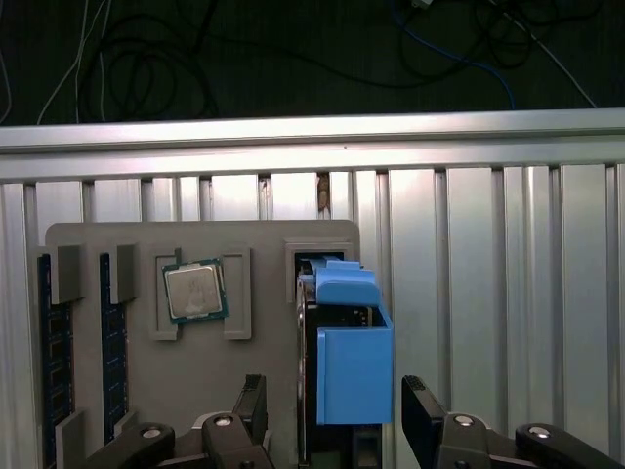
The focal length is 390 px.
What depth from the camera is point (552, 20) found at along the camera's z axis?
3.627ft

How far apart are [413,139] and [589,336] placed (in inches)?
7.30

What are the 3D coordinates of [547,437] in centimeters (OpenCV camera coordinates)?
(5.9, 4.9, 9.5)

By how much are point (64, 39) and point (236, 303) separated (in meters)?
1.244

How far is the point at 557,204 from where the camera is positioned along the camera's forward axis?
26.7cm

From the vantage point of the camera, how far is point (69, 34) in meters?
1.098

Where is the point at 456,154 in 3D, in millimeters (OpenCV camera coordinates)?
(99, -58, 264)

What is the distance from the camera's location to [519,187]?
265mm

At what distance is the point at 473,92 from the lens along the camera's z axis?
3.650 feet

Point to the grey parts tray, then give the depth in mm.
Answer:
(196, 391), 256 mm

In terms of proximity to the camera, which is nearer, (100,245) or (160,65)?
(100,245)

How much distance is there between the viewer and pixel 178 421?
10.10 inches

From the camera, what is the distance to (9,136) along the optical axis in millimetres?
258

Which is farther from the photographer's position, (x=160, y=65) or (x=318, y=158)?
(x=160, y=65)

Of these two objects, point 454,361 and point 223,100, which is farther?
point 223,100

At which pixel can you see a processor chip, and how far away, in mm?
[196,289], 242 mm

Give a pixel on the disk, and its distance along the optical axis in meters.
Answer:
(354, 376), 0.104 meters

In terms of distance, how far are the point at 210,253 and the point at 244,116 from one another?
93.2 cm

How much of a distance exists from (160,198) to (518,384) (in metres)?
0.279

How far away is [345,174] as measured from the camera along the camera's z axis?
0.264m
